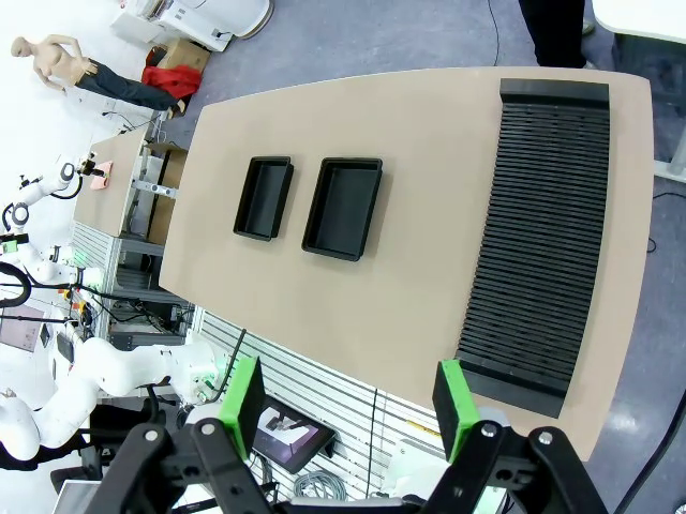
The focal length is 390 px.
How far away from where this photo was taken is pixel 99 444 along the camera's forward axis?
1.93 meters

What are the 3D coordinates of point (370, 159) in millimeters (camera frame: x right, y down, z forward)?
(50, -198, 677)

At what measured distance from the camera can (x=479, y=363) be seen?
52.2 centimetres

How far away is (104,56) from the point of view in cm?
263.3

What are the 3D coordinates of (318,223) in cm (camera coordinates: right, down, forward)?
(-4.8, -8.8, 75.4)

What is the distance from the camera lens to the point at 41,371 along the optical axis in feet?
8.11

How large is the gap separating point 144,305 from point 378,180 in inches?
92.33

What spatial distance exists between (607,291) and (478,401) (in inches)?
9.83

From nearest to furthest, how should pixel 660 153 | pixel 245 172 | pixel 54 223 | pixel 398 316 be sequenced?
1. pixel 398 316
2. pixel 245 172
3. pixel 660 153
4. pixel 54 223

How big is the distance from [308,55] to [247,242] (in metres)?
1.76

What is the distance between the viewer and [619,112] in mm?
444

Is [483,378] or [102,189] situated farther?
[102,189]

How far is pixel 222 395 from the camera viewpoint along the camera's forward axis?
3.459ft

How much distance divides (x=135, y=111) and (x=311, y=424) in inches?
136.12

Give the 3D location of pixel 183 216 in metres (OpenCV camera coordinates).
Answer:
(-0.481, -0.154, 1.085)

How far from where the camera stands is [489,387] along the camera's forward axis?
1.602 feet

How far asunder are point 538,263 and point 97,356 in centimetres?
97.5

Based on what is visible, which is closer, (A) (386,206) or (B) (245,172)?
(A) (386,206)

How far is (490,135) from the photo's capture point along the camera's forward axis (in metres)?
0.57

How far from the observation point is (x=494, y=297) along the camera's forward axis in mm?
524

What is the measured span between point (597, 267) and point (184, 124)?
321.6cm

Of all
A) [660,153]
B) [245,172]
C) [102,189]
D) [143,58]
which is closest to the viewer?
[245,172]

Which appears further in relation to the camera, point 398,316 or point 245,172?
point 245,172
